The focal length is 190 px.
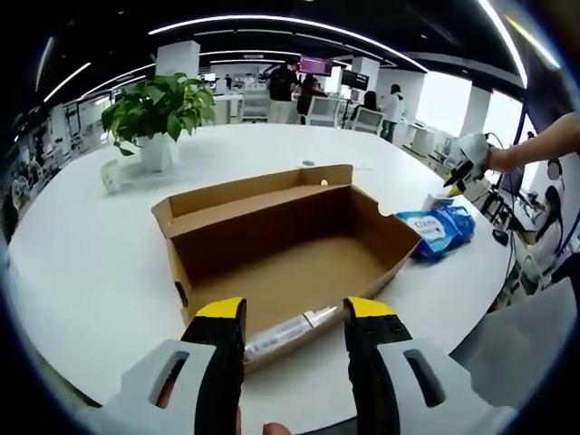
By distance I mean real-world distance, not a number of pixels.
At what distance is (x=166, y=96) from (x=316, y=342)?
586 mm

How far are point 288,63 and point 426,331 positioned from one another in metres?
3.155

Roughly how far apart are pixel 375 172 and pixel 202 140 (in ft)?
2.300

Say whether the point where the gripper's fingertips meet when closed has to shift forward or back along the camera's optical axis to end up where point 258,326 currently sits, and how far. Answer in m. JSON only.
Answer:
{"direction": "forward", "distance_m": 0.074}

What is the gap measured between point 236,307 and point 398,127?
4266 mm

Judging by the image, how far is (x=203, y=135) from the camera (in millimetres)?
769

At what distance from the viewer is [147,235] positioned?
0.920 feet

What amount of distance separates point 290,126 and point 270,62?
6106 mm

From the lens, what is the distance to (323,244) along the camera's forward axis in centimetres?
31.8

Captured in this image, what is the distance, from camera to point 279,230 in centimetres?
27.8

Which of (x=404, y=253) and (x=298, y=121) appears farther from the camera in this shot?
(x=298, y=121)

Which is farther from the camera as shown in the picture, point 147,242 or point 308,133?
point 308,133

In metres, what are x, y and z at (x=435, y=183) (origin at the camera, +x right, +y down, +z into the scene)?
(0.588, -0.137, 0.649)

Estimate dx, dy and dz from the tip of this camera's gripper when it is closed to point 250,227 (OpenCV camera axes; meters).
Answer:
(-0.057, -0.035, 0.118)

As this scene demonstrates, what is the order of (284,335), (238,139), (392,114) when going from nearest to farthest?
(284,335) → (238,139) → (392,114)

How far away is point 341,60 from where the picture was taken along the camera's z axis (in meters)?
4.974

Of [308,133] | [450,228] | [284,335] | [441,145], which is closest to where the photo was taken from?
[284,335]

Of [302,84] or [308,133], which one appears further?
[302,84]

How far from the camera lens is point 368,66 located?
4.372 metres

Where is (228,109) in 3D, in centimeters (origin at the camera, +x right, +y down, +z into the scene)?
(-111.8, -174.9, 265.1)

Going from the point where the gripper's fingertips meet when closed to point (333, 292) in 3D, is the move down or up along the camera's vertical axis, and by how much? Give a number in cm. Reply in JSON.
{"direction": "down", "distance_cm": 5.5}

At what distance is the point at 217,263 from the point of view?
24.0cm

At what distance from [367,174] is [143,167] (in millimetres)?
770

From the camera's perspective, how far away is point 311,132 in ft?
3.040

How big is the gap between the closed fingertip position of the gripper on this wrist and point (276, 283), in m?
0.136

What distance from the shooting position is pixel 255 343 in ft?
0.525

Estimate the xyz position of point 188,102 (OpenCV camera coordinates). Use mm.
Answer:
(-324, -339, 433)
